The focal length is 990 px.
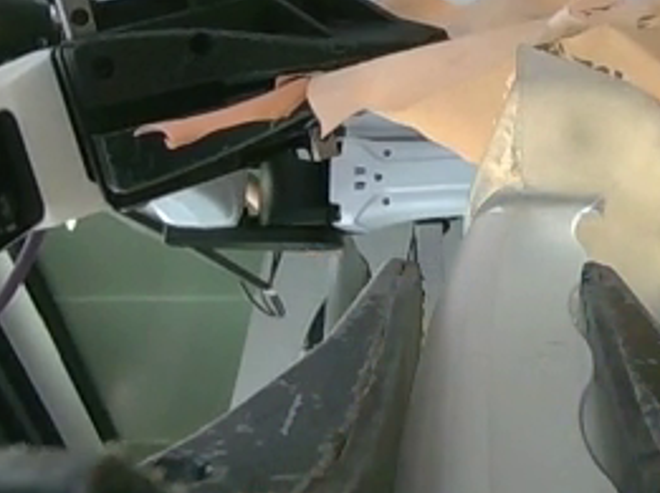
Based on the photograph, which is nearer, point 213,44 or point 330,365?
point 330,365

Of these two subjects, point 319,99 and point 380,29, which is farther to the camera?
point 380,29

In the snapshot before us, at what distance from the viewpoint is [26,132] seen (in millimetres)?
353

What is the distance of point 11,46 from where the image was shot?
410 millimetres

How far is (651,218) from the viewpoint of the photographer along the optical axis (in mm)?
173

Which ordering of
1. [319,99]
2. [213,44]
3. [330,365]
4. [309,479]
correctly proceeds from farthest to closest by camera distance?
[213,44] > [319,99] > [330,365] > [309,479]

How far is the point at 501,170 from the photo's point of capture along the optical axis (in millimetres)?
176

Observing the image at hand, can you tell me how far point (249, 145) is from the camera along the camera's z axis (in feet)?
1.170

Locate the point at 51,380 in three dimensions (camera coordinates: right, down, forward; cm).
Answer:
(-102.3, 49.4, 406.1)

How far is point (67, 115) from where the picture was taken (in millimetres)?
357

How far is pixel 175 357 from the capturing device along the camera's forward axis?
13.056ft

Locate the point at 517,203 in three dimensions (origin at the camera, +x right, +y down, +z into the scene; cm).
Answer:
(3.1, -0.7, 16.2)

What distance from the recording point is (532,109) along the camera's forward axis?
18.0 cm

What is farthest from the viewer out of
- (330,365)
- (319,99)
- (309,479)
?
(319,99)

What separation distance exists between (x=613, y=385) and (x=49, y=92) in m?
0.293

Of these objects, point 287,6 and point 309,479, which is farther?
point 287,6

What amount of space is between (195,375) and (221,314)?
400 millimetres

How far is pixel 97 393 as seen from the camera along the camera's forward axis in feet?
13.802

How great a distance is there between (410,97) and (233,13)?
0.105 m

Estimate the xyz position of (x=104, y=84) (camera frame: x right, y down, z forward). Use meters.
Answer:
(-0.074, -0.055, 0.348)

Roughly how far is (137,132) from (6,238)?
5.3 cm

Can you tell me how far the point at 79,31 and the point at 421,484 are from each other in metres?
0.284
